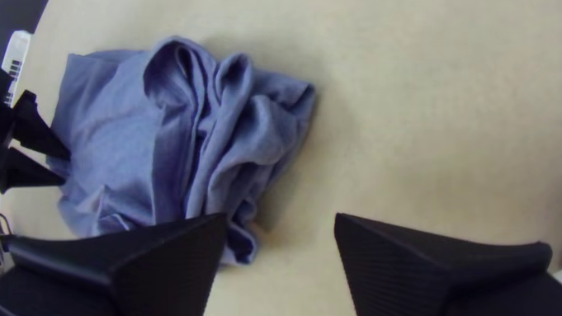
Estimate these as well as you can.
[request] What distance separates the surface at (407, 218) from the camera? I need it in centimeters.
[reply] 15.2
[request] Q: distance between the surface at (95, 4) and the t-shirt at (125, 139)? I need it in centimeters.
[reply] 26.8
[request] In terms of depth, which comes first from the camera: the t-shirt at (125, 139) or the surface at (375, 239)?
[reply] surface at (375, 239)
[request] Depth of the surface at (471, 152) from the viewer? I need it in centimeters.
[reply] 13.9
[request] How far is the surface at (95, 4) from me, looking through this camera? I need it in centimeters.
[reply] 30.4
[request] Estimate how far from the lens the surface at (397, 6) is. I need it in centimeters.
[reply] 15.7
[request] How far is the surface at (477, 97) from where the picture was taken? I need it in centimeters.
[reply] 13.8
[request] Distance between the surface at (471, 152) and the surface at (407, 218) please
I need it in centimeters.
[reply] 5.5
